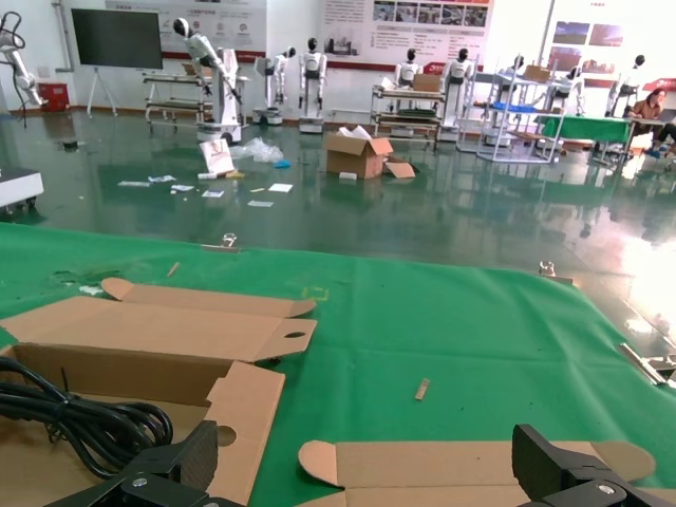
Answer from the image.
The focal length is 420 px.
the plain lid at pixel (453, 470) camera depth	0.35 m
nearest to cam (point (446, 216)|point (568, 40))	point (446, 216)
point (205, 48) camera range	4.55 m
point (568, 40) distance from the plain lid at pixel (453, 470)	5.92 m
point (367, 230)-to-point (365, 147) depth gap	0.97 m
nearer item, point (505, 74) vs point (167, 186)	point (167, 186)
